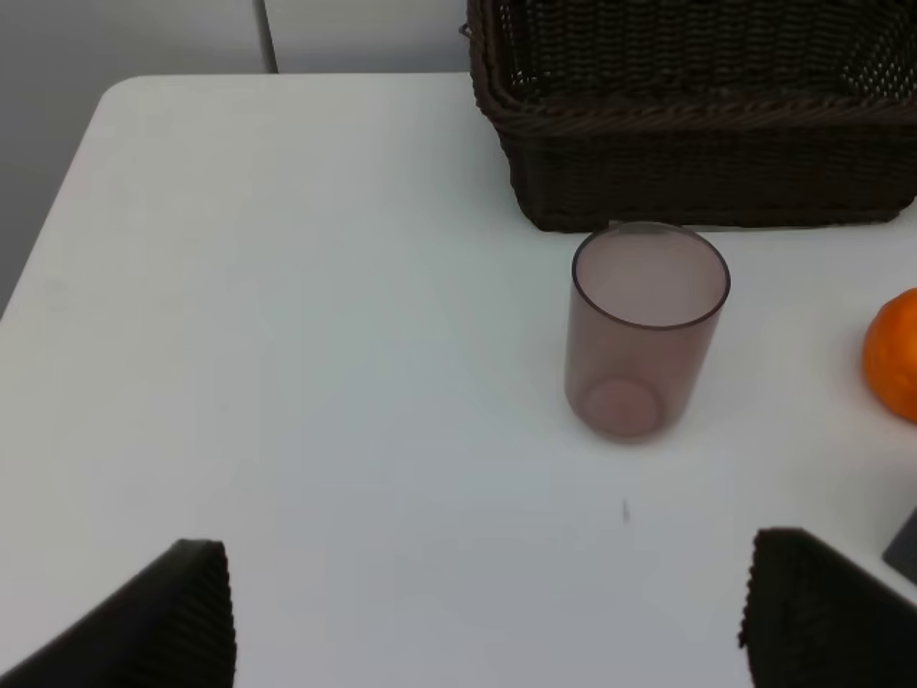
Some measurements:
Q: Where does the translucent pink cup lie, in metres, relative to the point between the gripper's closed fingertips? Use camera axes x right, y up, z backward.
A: [0.083, 0.061, -0.283]
